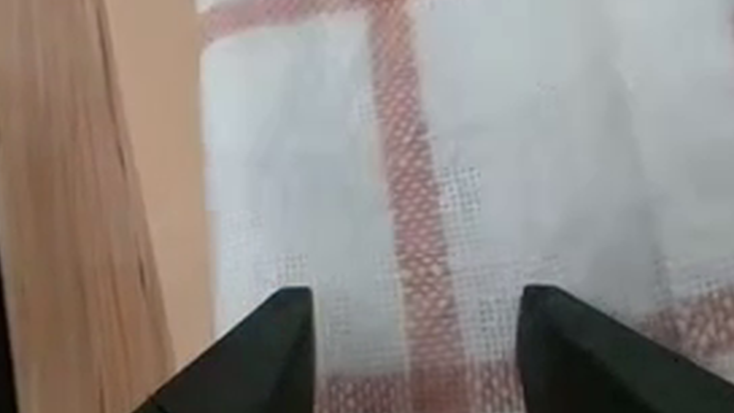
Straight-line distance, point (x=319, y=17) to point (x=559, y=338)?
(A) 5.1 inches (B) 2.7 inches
(B)
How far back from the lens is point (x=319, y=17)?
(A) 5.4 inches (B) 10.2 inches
(A)
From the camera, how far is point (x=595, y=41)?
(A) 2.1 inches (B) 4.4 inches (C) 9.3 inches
(B)
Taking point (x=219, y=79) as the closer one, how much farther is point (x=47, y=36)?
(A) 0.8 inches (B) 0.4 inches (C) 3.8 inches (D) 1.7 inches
(D)
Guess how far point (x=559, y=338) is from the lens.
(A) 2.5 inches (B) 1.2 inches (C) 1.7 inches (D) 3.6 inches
(D)
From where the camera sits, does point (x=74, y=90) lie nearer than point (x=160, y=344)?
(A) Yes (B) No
(B)
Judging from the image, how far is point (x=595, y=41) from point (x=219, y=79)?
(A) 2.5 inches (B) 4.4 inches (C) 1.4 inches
(A)
